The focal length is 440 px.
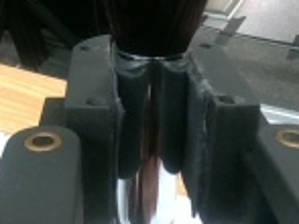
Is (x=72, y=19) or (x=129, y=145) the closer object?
(x=129, y=145)

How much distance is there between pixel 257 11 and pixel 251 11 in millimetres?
23

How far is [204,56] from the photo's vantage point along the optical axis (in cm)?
10.3

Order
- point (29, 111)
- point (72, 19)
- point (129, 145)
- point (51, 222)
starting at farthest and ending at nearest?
point (72, 19) > point (29, 111) > point (129, 145) > point (51, 222)

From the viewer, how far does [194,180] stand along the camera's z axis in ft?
0.301

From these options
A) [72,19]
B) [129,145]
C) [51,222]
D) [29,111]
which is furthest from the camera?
[72,19]

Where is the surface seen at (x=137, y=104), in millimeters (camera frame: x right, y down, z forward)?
(-3, -2, 94)

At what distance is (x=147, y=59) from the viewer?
9.5 centimetres

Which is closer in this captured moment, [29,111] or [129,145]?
[129,145]

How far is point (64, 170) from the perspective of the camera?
2.71 inches

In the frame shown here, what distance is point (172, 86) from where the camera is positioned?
0.094m

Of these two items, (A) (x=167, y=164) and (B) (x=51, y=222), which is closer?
(B) (x=51, y=222)

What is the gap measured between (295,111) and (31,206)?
1.359 m

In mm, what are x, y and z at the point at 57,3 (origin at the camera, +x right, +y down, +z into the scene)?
(-308, -365, 1445)

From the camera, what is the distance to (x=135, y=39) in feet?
0.306

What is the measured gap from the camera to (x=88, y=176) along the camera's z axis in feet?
0.279

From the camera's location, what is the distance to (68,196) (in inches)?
2.49

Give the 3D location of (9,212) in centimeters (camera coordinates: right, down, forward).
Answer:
(-1.9, 1.4, 6.0)

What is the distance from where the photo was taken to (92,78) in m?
0.091

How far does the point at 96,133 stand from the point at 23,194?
0.022 meters

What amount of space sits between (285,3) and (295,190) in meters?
1.849
